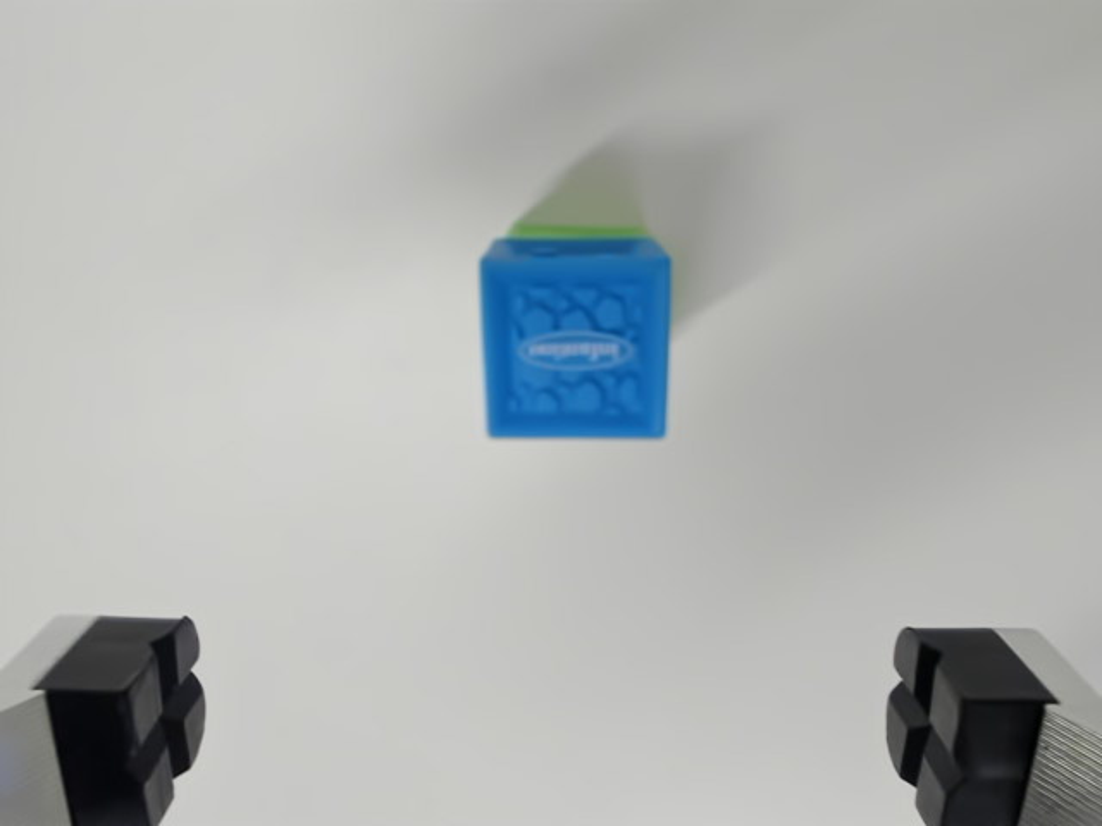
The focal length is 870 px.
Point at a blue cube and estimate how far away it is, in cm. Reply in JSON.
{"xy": [575, 308], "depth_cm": 25.1}
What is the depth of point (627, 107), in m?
0.328
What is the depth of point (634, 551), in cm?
38.6
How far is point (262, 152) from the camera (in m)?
0.336
